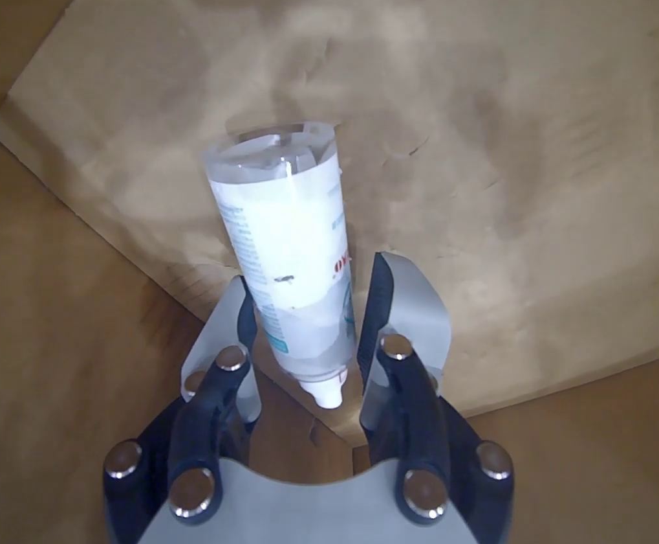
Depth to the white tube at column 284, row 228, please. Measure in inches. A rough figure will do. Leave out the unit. 4
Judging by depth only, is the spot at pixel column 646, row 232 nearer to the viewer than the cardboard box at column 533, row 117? No
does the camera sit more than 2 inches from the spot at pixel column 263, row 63 Yes
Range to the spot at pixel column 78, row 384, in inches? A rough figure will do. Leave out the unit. 4
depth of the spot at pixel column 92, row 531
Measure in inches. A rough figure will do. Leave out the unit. 4
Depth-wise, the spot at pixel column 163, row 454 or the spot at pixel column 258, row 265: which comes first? spot at pixel column 163, row 454
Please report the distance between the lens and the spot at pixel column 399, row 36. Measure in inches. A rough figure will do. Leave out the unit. 4
